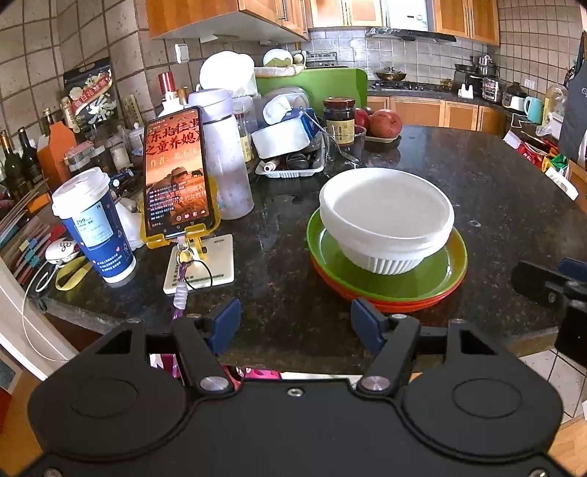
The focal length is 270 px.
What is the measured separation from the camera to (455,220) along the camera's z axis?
0.36 m

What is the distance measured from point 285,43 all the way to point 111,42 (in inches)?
88.46

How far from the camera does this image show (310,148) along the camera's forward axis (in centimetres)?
51.2

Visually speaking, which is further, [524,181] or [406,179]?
[524,181]

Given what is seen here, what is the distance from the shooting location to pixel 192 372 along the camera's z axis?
0.205 ft

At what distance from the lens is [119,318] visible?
0.28 m

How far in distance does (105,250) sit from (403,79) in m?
3.08

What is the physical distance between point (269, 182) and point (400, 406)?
1.594 feet

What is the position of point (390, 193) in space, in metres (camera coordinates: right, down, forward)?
(0.103, -0.051, 0.286)

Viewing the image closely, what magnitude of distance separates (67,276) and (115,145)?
1.700ft

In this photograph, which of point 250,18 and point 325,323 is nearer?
point 325,323

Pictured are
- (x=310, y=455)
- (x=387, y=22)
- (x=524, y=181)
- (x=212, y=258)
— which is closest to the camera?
(x=310, y=455)

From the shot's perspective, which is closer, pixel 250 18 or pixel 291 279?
pixel 291 279

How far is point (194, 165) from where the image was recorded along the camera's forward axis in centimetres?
28.5

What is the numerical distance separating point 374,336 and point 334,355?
0.14 meters

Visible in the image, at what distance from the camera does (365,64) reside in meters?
2.64

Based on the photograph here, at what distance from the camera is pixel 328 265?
29.4cm

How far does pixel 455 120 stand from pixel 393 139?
2.43 metres

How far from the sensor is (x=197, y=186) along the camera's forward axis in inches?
11.01

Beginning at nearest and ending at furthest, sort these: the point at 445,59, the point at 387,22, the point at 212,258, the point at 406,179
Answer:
the point at 406,179 → the point at 212,258 → the point at 387,22 → the point at 445,59

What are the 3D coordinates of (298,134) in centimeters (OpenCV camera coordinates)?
(0.4, -19.1, 47.3)

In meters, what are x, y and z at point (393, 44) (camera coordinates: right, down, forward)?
(1.111, -2.239, 2.414)

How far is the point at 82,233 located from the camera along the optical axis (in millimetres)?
264
